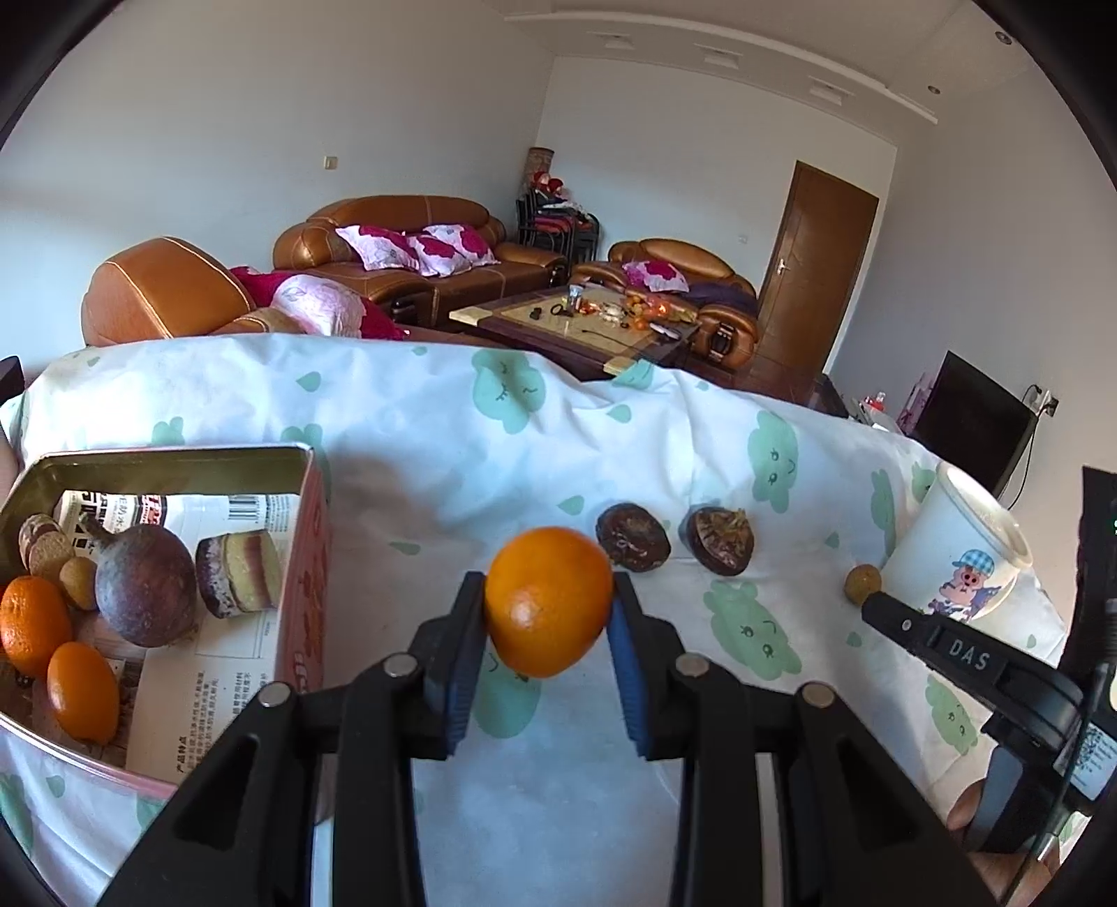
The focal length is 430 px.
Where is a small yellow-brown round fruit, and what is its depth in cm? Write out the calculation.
Pixel: (549, 584)
Endpoints: (485, 602), (611, 602)
Apparent size = 611 − 485 = 126 px
Real size ≈ 3.2 cm
Depth = focal length × real size / apparent size = 430 × 3.2 / 126 = 10.9 cm
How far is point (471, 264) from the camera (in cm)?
254.1
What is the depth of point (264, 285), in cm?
102.4
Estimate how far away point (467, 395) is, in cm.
21.6
